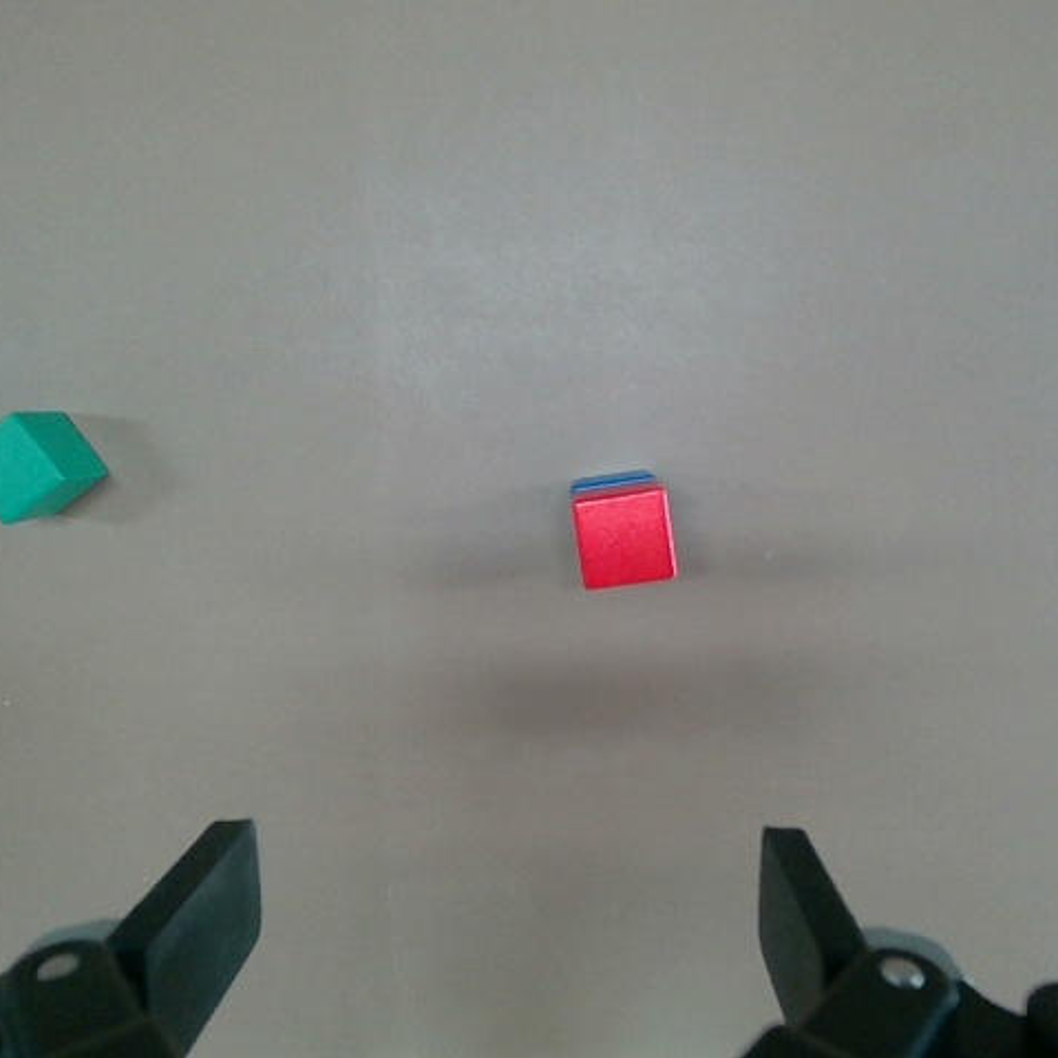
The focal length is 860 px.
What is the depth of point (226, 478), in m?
0.550
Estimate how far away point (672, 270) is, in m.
0.527
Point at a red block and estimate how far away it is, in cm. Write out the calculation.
Location: (623, 524)
Edges: (618, 489), (631, 584)
Apparent span = √((631 - 618)² + (584 - 489)²) = 96 px
Physical span ≈ 5.1 cm
Distance from the camera = focal length · physical span / apparent span = 860 · 5.1 / 96 = 45.7 cm
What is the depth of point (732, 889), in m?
0.588
